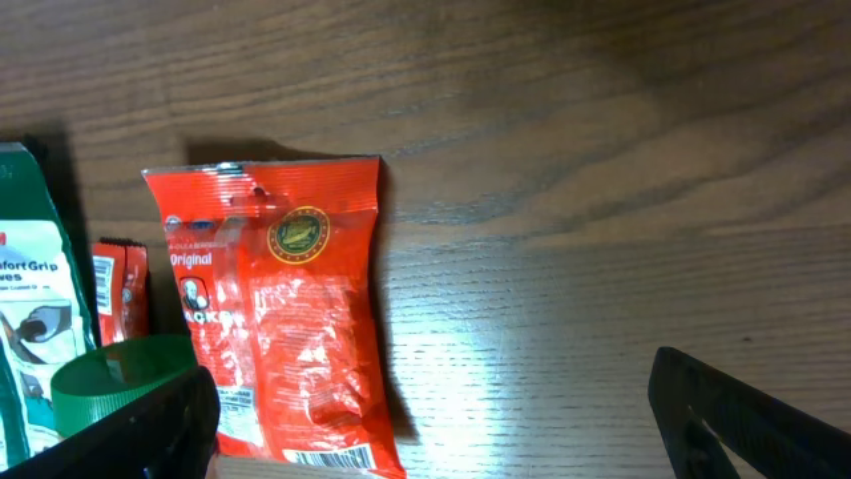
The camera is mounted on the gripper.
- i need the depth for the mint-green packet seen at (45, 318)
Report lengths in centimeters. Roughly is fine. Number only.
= 25
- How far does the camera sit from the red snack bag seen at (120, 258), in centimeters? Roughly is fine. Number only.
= 24
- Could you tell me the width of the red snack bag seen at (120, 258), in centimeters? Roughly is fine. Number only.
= 3
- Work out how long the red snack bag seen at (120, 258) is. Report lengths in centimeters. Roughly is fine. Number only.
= 6
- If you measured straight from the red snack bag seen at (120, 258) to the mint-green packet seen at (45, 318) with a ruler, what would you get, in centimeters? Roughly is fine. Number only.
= 6
